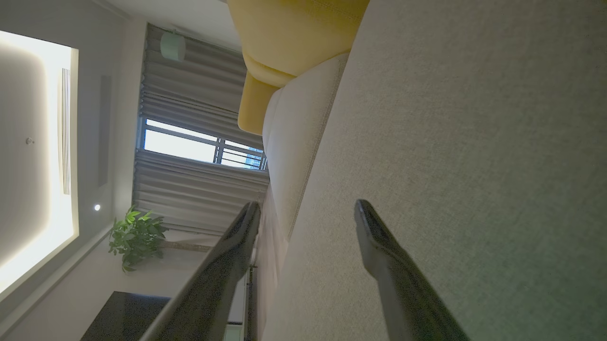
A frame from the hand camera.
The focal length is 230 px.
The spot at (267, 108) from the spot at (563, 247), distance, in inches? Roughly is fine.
100 inches
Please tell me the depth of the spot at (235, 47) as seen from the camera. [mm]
2843 millimetres
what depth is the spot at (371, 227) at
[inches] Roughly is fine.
3 inches
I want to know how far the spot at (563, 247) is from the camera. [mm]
92 millimetres
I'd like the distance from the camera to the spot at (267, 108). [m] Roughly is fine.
2.43 metres
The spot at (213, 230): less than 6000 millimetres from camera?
yes
